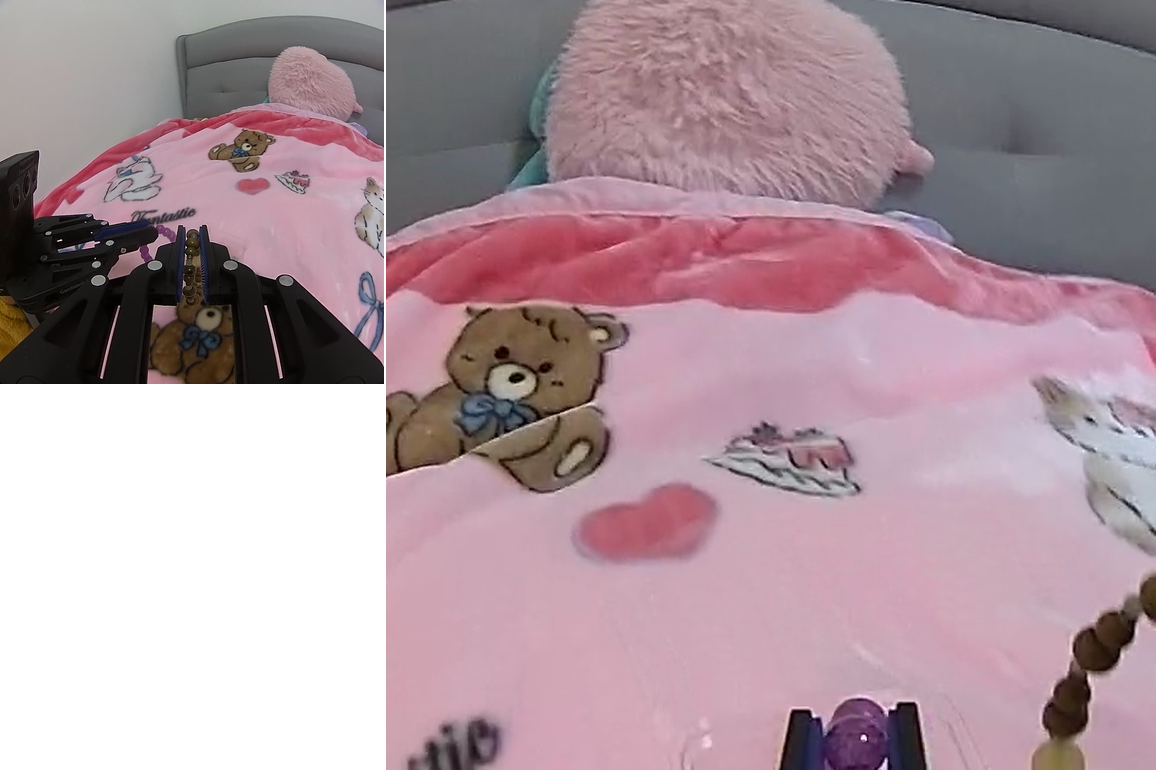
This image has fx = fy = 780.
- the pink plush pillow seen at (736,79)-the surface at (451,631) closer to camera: the surface at (451,631)
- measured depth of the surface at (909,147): 887 millimetres
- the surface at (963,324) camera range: 678 millimetres
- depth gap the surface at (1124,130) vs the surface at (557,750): 715 millimetres
